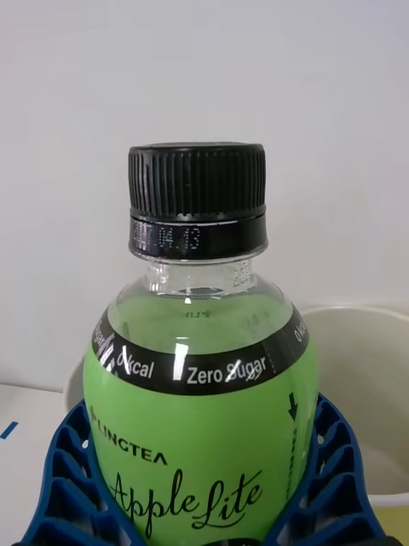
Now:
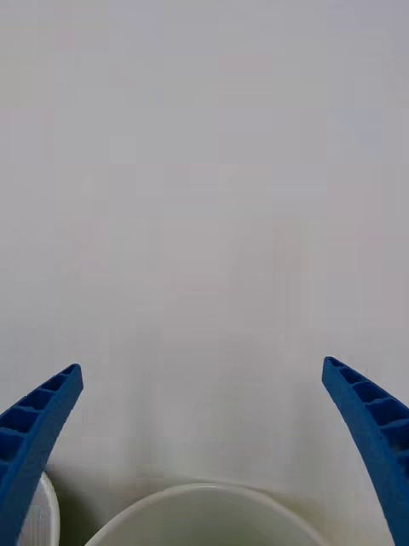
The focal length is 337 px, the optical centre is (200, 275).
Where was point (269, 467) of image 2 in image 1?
[378, 285]
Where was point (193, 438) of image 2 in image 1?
[318, 272]
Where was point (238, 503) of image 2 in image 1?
[356, 316]
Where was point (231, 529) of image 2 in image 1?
[352, 337]
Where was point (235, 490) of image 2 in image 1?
[353, 307]
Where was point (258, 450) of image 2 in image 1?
[369, 273]
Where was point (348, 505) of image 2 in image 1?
out of view
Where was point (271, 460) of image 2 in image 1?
[379, 280]
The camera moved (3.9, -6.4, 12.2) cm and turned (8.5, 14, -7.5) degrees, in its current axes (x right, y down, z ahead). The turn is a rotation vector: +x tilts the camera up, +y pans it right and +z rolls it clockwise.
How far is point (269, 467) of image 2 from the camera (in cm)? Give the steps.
Match in image 1: (378, 285)
Lens distortion: small
Corrected for the turn = (378, 285) rotated by (-8.5, -14, 7.5) degrees = (280, 349)
Shift in y = 349 - 467 = -118 px
Pixels from centre = 349 - 275 = 74 px
Depth = (focal length * move down - pixels from centre * move ahead) / shift = (337 * (-6.4) - 74 * 12.2) / (-118) = (-2156.8 - 902.8) / (-118) = -3059.6 / (-118) = 25.9 cm
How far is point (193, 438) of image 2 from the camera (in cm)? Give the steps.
Match in image 1: (318, 272)
Lens distortion: small
Corrected for the turn = (318, 272) rotated by (-8.5, -14, 7.5) degrees = (228, 331)
Shift in y = 331 - 438 = -107 px
Pixels from centre = 331 - 275 = 56 px
Depth = (focal length * move down - pixels from centre * move ahead) / shift = (337 * (-6.4) - 56 * 12.2) / (-107) = (-2156.8 - 683.2) / (-107) = -2840 / (-107) = 26.5 cm
